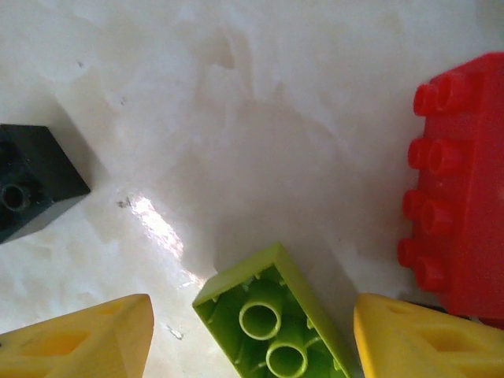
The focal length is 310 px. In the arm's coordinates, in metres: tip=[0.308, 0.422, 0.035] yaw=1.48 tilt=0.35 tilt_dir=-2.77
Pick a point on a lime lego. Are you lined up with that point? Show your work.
Lime lego: pixel (272, 319)
Spot straight below the gripper: (257, 299)
Offset right in the picture ≈ 0.005 m
Offset up in the picture ≈ -0.009 m
Picture right, in the arm's axes = (cos(yaw), sin(yaw)) = (cos(1.48), sin(1.48)) = (0.091, 0.996)
Picture up, in the arm's axes = (-sin(yaw), cos(yaw)) = (-0.996, 0.091)
Move = offset right × picture right + offset up × picture up = 0.005 × (0.091, 0.996) + (-0.009) × (-0.996, 0.091) = (0.009, 0.004) m
New position = tip + move = (0.308, 0.422) + (0.009, 0.004) = (0.317, 0.426) m
Distance to move = √(0.009² + 0.004²) = 0.010 m
Lined up (within 0.02 m)? 0.010 < 0.02, so yes
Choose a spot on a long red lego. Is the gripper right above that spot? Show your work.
Long red lego: pixel (457, 190)
Spot straight below the gripper: (257, 299)
Offset right in the picture ≈ 0.052 m
Offset up in the picture ≈ 0.038 m
Picture right, in the arm's axes = (cos(yaw), sin(yaw)) = (cos(1.48), sin(1.48)) = (0.091, 0.996)
Picture up, in the arm's axes = (-sin(yaw), cos(yaw)) = (-0.996, 0.091)
Move = offset right × picture right + offset up × picture up = 0.052 × (0.091, 0.996) + 0.038 × (-0.996, 0.091) = (-0.033, 0.055) m
New position = tip + move = (0.308, 0.422) + (-0.033, 0.055) = (0.275, 0.477) m
Distance to move = √((-0.033)² + 0.055²) = 0.064 m
Lined up (within 0.02 m)? 0.064 ≥ 0.02, so no
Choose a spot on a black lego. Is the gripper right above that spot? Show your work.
Black lego: pixel (31, 190)
Spot straight below the gripper: (257, 299)
Offset right in the picture ≈ -0.076 m
Offset up in the picture ≈ 0.034 m
Picture right, in the arm's axes = (cos(yaw), sin(yaw)) = (cos(1.48), sin(1.48)) = (0.091, 0.996)
Picture up, in the arm's axes = (-sin(yaw), cos(yaw)) = (-0.996, 0.091)
Move = offset right × picture right + offset up × picture up = -0.076 × (0.091, 0.996) + 0.034 × (-0.996, 0.091) = (-0.041, -0.073) m
New position = tip + move = (0.308, 0.422) + (-0.041, -0.073) = (0.267, 0.349) m
Distance to move = √((-0.041)² + (-0.073)²) = 0.084 m
Lined up (within 0.02 m)? 0.084 ≥ 0.02, so no
